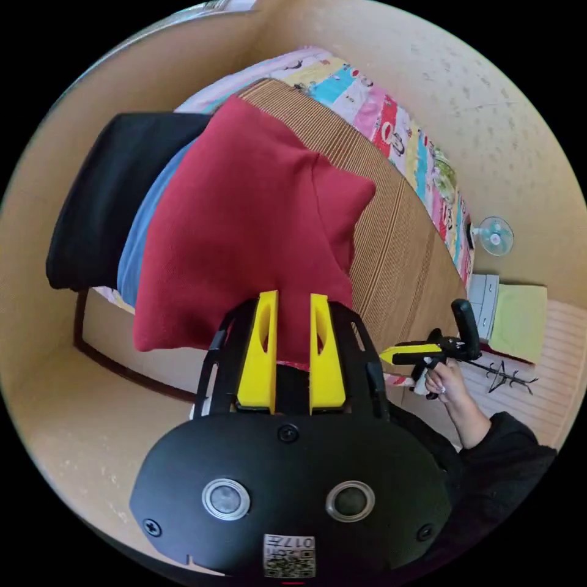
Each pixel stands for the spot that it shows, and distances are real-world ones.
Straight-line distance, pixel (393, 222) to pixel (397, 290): 0.25 m.
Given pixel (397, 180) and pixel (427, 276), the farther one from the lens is pixel (427, 276).
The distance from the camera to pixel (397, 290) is 0.58 m.
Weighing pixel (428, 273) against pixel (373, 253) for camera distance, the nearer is pixel (373, 253).
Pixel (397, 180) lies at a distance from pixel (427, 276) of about 0.47 m.
